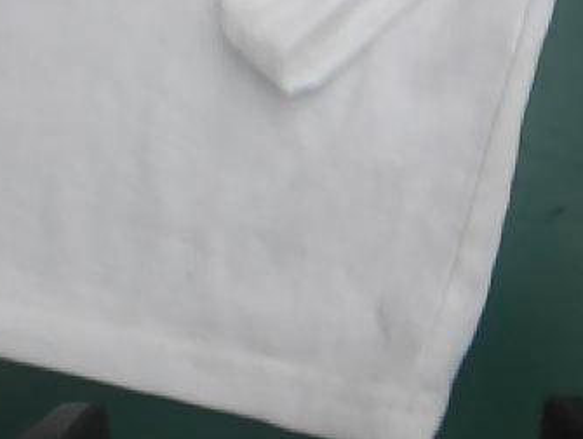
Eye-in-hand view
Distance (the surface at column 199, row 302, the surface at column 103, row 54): 9.1 centimeters
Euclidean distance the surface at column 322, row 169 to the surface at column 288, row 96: 2.7 centimeters
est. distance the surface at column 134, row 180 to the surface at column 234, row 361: 6.9 centimeters
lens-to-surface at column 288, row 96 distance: 27.9 centimeters
